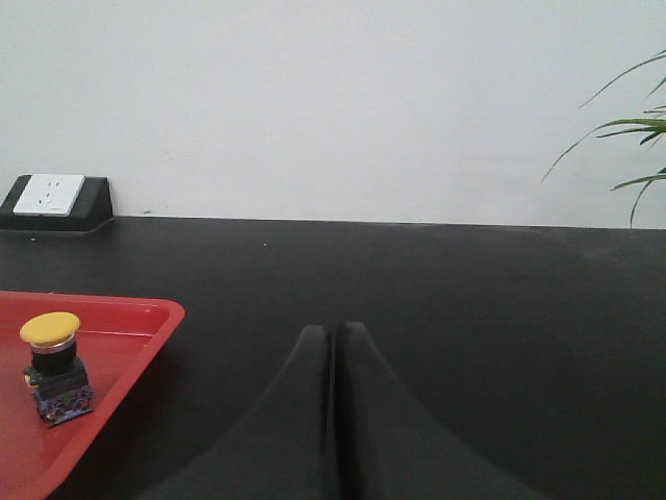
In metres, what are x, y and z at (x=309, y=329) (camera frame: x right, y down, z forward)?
(-0.005, 0.020, 0.109)

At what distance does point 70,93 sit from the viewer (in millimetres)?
836

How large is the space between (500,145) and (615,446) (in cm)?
56.7

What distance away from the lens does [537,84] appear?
2.685 ft

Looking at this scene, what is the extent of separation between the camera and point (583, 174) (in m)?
0.869

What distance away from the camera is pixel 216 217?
35.47 inches

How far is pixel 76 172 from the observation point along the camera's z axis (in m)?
0.881

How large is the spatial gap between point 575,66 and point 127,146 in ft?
2.419

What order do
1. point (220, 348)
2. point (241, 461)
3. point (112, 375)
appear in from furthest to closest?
point (220, 348)
point (112, 375)
point (241, 461)

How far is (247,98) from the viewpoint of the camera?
831 mm

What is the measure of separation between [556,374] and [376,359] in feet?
1.401

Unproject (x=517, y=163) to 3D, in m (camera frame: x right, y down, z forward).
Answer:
(0.312, -0.119, 0.863)

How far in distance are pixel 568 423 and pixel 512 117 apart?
1.839 feet

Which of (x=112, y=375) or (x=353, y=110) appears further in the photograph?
(x=353, y=110)

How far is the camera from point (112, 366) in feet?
1.525

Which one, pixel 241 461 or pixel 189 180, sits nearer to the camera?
pixel 241 461

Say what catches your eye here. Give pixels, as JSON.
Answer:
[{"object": "tray", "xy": [125, 359]}]

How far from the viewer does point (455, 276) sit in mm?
670
